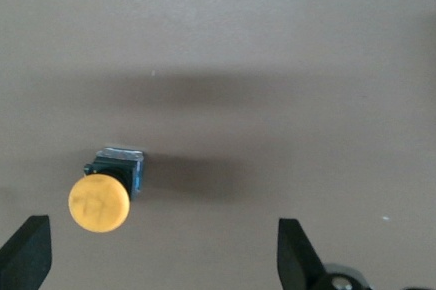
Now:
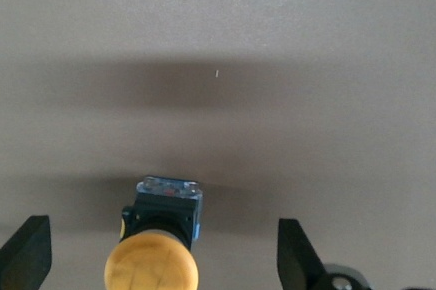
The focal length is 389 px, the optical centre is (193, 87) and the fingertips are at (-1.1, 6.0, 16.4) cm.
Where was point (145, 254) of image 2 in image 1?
[93, 186]
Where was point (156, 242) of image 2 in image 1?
[101, 179]
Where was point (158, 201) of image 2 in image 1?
[110, 161]
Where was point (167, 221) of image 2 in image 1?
[113, 171]
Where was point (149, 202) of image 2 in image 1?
[104, 162]
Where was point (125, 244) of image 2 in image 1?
[81, 181]
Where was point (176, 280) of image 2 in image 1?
[113, 203]
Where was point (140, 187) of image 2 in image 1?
[99, 153]
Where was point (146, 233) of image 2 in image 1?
[95, 175]
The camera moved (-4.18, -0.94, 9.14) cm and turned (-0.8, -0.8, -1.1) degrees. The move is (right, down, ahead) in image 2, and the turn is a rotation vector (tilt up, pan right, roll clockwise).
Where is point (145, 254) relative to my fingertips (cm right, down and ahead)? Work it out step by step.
In image 1: (93, 186)
Lens distortion: small
Without the rotation = (93, 186) rotated by (0.8, 0.8, 1.1) degrees = (97, 178)
Parallax in y = 178 - 254 = -76 px
Pixels from centre = 178 - 87 = 91 px
Depth = (focal length * move down - pixels from centre * move ahead) / parallax = (389 * (-0.94) - 91 * 9.14) / (-76) = (-365.66 - 831.74) / (-76) = -1197.4 / (-76) = 15.8 cm
Right of the camera = (x - centre x) * depth / focal length = (145 - 193) * 15.8 / 389 = -1.9 cm
Down from the camera = (y - centre y) * depth / focal length = (254 - 87) * 15.8 / 389 = 6.8 cm
Offset = (right, down, depth) - fingertips = (-1.9, 6.8, 15.8) - (-1.1, 6.0, 16.4) = (-0.8, 0.8, -0.6) cm
Would the fingertips close on that exact spot? yes
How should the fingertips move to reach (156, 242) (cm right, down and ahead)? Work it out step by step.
In image 1: (101, 179)
Lens distortion: small
Without the rotation = (101, 179) rotated by (0.8, 0.8, 1.1) degrees = (105, 171)
Parallax in y = 171 - 242 = -71 px
Pixels from centre = 171 - 87 = 84 px
Depth = (focal length * move down - pixels from centre * move ahead) / parallax = (389 * (-0.94) - 84 * 9.14) / (-71) = (-365.66 - 767.76) / (-71) = -1133.42 / (-71) = 16.0 cm
Right of the camera = (x - centre x) * depth / focal length = (156 - 193) * 16.0 / 389 = -1.5 cm
Down from the camera = (y - centre y) * depth / focal length = (242 - 87) * 16.0 / 389 = 6.4 cm
Offset = (right, down, depth) - fingertips = (-1.5, 6.4, 16.0) - (-1.1, 6.0, 16.4) = (-0.4, 0.4, -0.4) cm
Would the fingertips close on that exact spot? yes
